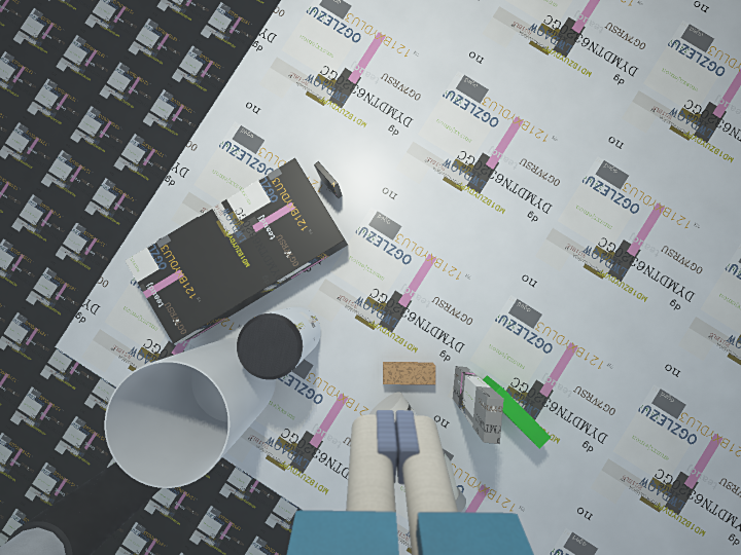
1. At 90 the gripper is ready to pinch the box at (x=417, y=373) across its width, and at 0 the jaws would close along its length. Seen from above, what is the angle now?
approx. 1°
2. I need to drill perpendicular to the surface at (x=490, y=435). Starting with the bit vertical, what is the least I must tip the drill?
approx. 1°
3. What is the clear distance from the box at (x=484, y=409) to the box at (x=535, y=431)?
approx. 1.4 centimetres
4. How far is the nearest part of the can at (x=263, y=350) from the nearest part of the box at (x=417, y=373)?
approx. 8.9 centimetres
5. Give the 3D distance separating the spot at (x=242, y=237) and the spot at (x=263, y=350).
approx. 15.1 centimetres
